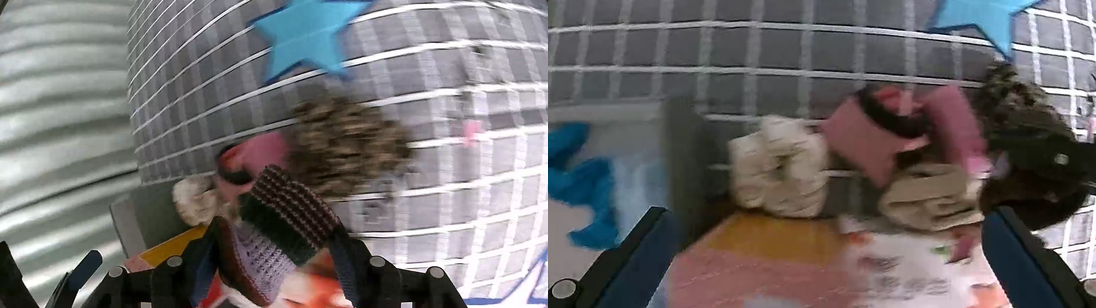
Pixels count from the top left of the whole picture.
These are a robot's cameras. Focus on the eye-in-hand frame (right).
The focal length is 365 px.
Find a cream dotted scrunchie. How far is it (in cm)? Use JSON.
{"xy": [780, 174], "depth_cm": 24.4}
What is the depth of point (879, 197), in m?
0.276
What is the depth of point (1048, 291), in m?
0.065
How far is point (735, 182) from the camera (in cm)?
23.5
